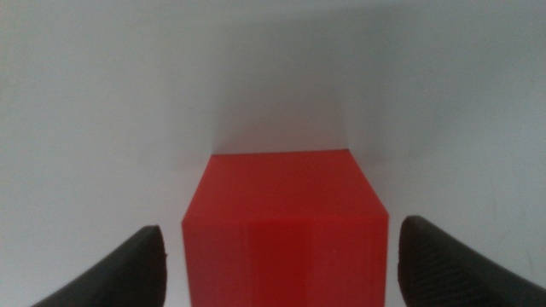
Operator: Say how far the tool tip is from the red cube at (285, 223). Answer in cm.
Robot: 3.0 centimetres
